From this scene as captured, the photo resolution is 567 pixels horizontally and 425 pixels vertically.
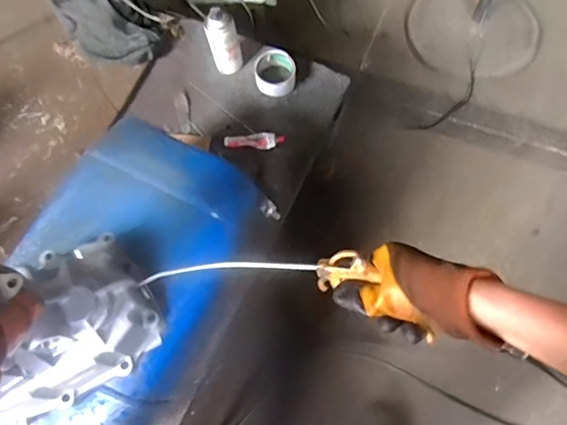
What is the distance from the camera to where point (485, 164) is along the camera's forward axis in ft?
4.77

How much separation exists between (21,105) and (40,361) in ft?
2.29

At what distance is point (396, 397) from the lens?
1103 millimetres

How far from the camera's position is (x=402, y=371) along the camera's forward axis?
1098 mm

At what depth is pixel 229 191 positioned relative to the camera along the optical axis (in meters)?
0.73

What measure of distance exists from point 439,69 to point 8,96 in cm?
126.4

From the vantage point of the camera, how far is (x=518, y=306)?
0.37m

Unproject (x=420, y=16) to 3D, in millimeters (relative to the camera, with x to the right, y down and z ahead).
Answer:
(440, -628, 1545)

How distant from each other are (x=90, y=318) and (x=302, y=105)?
0.66m

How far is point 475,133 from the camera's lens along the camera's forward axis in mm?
1473

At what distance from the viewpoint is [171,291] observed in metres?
0.67

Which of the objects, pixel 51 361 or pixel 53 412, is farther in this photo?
pixel 53 412

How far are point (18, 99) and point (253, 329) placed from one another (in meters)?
0.73

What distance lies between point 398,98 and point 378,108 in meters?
0.07

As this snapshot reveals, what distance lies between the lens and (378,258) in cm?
46.2

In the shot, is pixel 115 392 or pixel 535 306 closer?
pixel 535 306

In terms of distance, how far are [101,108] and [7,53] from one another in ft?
0.91

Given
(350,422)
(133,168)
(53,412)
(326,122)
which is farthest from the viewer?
(350,422)

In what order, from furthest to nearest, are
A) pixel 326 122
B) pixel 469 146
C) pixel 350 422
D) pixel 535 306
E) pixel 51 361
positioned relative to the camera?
pixel 469 146 > pixel 350 422 > pixel 326 122 > pixel 51 361 > pixel 535 306

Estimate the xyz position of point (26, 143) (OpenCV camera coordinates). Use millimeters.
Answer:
(-530, -142, 993)

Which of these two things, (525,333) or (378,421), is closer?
(525,333)

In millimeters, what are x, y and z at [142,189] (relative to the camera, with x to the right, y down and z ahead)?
(-203, -33, 691)

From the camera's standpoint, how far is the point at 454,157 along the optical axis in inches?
57.41
